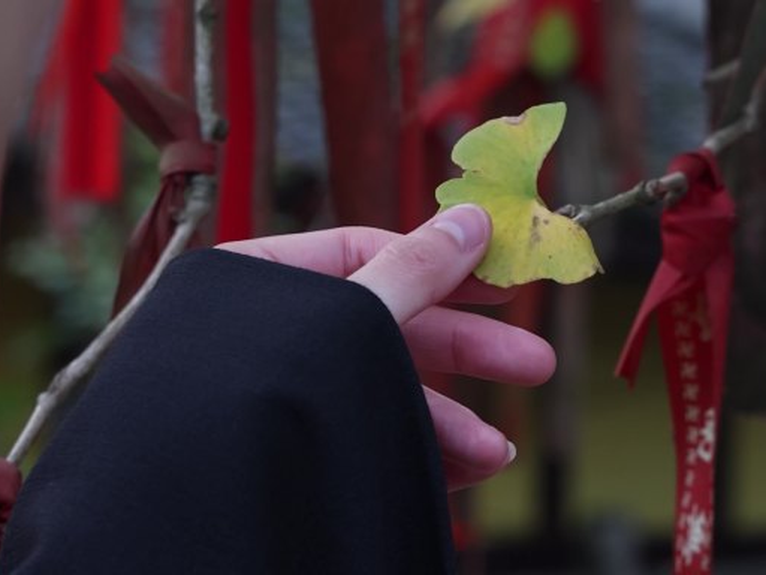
Relative to the camera, the ginkgo leaf seen at (518, 201) sits at a depth of 26.2 inches.
